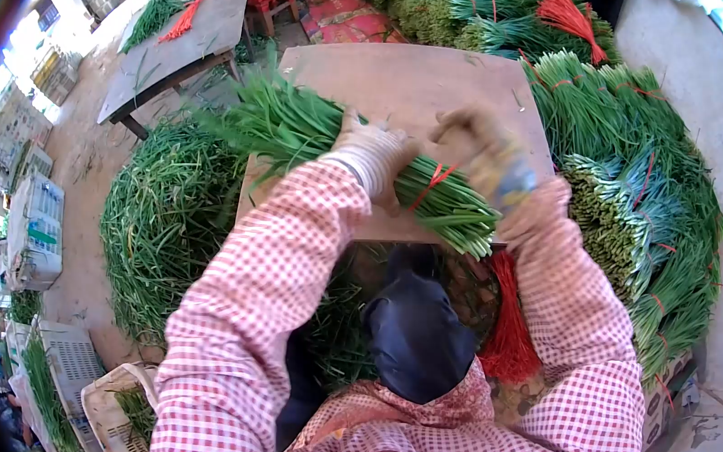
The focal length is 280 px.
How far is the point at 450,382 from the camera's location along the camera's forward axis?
1.091 ft

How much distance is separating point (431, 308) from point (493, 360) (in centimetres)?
47.7

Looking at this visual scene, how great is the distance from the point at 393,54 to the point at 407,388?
66.0cm

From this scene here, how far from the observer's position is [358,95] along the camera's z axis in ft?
1.691

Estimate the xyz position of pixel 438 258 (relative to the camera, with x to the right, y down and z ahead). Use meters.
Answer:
(0.230, 0.096, 0.812)

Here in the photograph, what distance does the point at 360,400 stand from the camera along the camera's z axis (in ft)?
1.206

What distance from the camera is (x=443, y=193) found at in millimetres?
341

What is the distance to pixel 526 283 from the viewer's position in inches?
9.79

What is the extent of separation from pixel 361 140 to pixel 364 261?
1.911 ft

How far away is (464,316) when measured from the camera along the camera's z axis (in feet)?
2.536

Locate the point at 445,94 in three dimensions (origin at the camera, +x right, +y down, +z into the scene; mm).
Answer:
(165, -271, 506)

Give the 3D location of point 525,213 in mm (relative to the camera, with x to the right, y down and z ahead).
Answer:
(151, -13, 227)

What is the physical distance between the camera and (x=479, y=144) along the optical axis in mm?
235

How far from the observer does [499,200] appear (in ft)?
0.764

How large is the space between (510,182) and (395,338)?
0.252 meters

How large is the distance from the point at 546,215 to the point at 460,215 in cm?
12.9

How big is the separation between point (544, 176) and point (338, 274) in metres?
0.609

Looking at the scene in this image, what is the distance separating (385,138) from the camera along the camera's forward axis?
1.044ft
